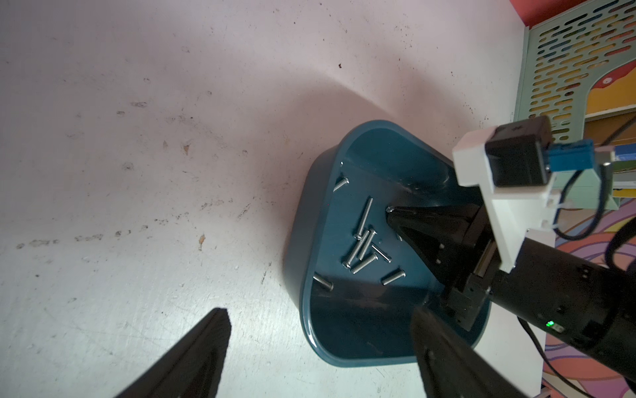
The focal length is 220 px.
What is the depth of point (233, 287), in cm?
17.5
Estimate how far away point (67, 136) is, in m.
0.13
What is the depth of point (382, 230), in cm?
25.0
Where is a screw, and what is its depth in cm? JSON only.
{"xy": [372, 257], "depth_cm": 23.7}
